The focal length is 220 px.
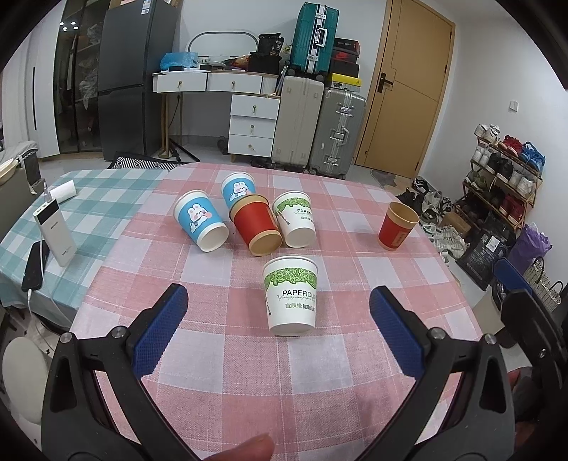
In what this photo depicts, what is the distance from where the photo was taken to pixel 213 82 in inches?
50.86

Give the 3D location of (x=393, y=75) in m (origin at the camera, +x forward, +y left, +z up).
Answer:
(1.672, -1.210, 1.555)

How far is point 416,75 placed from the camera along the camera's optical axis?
1639 mm

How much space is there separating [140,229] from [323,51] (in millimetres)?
1667

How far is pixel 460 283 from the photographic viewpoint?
0.994 meters

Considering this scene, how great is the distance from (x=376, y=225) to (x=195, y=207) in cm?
40.7

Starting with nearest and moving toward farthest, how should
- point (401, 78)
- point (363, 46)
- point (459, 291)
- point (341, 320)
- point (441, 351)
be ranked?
point (441, 351)
point (341, 320)
point (459, 291)
point (363, 46)
point (401, 78)

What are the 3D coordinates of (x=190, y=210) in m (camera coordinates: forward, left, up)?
(0.327, 0.139, 0.021)

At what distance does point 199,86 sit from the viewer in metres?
1.277

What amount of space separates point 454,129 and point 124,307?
2947 mm

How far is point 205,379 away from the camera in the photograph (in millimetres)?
188

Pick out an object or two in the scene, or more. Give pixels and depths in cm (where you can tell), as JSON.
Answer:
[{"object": "power bank", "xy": [53, 231]}, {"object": "phone", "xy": [36, 261]}, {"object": "white roll", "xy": [64, 190]}, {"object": "red cup", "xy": [256, 227], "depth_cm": 33.4}, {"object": "shoe rack", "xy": [504, 170]}, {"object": "pink checked tablecloth", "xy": [249, 372], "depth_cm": 20.5}]

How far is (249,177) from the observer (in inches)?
17.05

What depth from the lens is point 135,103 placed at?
4.159ft

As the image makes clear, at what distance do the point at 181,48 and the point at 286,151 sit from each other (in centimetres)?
145.4

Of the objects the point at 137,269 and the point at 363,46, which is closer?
the point at 137,269

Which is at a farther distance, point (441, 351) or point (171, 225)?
point (171, 225)

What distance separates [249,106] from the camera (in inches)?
56.51
